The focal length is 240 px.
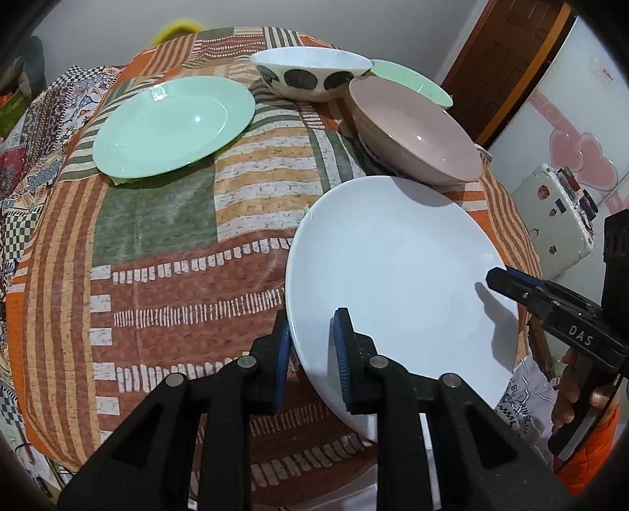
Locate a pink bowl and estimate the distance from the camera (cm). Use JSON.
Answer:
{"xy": [417, 130], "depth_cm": 24.2}

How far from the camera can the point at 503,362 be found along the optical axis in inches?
5.21

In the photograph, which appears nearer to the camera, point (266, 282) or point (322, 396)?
point (322, 396)

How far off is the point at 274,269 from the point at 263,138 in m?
0.119

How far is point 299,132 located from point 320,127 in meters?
0.024

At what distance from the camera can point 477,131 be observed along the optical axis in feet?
4.762

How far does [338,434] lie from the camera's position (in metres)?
0.116

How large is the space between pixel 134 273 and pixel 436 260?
22.3cm

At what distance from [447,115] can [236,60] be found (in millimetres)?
428

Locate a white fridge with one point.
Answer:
(570, 138)

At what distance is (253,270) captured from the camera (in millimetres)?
150

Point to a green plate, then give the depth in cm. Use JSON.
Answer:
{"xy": [173, 126], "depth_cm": 19.6}

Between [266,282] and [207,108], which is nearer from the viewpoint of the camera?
[266,282]

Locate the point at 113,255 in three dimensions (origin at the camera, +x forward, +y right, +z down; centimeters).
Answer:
(13.2, -14.9, 0.1)

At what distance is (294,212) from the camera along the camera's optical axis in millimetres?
170

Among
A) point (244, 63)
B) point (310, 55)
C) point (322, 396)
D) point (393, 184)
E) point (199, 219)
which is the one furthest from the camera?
point (244, 63)

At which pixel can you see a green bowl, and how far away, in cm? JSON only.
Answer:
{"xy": [413, 81], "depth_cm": 30.9}

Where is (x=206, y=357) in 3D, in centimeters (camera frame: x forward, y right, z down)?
(12.5, -6.5, 6.1)

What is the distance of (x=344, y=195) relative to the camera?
0.156m

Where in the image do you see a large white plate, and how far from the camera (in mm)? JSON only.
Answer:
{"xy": [397, 275], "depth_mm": 156}

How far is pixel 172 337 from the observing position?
4.95 inches

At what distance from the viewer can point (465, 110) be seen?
149.2 centimetres
